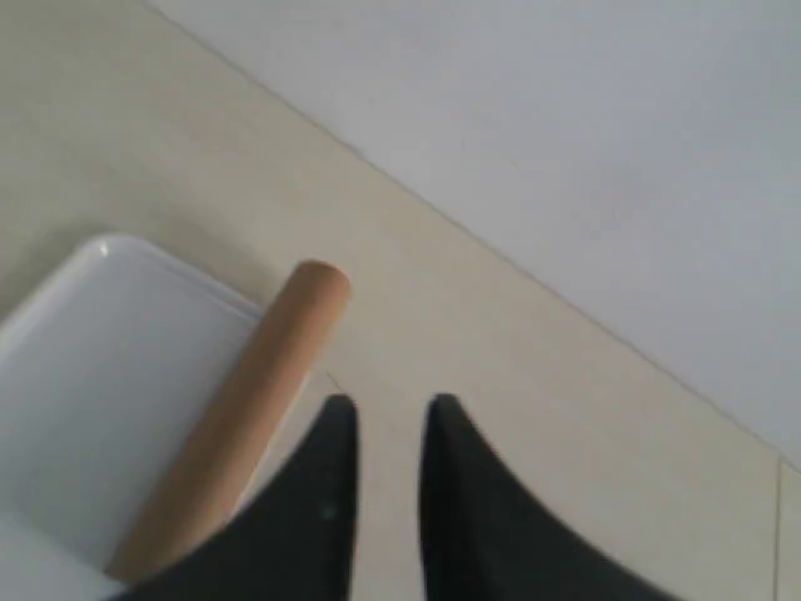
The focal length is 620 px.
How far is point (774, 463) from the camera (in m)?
0.677
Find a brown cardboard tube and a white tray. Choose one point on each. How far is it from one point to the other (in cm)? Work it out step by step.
Brown cardboard tube: at (193, 501), depth: about 36.9 cm
White tray: at (118, 353), depth: about 44.2 cm
Difference in the image plane: about 11.0 cm
Depth difference = 44.2 - 36.9 = 7.3 cm
Total distance = sqrt(difference in the image plane^2 + depth difference^2) = sqrt(11.0^2 + 7.3^2) = 13.2 cm
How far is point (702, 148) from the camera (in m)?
0.484
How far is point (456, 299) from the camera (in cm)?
60.5
